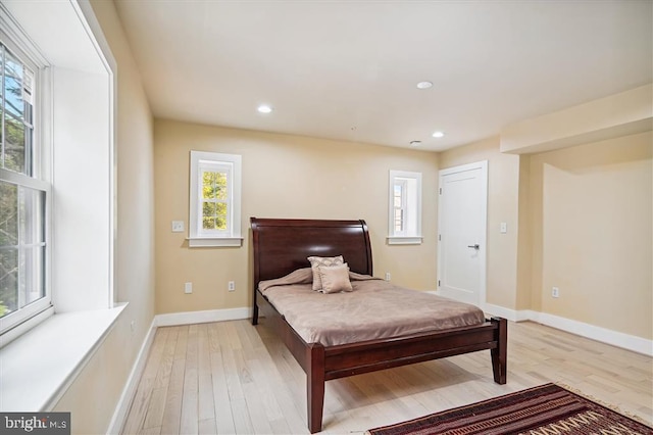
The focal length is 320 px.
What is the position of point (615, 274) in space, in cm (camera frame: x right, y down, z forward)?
(308, 60, 342)

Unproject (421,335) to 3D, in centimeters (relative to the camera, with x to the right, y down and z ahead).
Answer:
(69, 85, 232)

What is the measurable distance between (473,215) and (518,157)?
39.2 inches

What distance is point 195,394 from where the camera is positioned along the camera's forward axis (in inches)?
91.1

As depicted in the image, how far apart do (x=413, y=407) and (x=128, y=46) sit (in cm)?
315

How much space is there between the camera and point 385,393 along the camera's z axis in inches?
93.5

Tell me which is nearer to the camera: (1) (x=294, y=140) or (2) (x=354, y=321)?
(2) (x=354, y=321)

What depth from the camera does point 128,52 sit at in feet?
7.27

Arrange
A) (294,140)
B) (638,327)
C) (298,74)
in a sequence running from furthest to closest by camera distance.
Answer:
(294,140) → (638,327) → (298,74)

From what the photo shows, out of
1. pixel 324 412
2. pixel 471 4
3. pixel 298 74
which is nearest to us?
pixel 471 4

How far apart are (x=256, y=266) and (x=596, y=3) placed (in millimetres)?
3645

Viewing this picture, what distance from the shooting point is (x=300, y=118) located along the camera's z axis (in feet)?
12.4

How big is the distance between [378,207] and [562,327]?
2756 mm

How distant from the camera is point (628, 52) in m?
2.29

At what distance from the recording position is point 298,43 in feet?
7.23

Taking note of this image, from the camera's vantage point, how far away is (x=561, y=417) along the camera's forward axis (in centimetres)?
208

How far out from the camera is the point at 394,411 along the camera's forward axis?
215cm

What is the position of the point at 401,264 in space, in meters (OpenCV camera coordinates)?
(1.20, 0.76, 5.14)

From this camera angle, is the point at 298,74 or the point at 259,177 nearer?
the point at 298,74

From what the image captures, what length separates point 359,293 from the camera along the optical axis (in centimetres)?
330

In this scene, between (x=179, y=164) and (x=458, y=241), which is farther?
(x=458, y=241)

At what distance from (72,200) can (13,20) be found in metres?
0.80

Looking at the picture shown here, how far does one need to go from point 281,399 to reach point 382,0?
2.62m
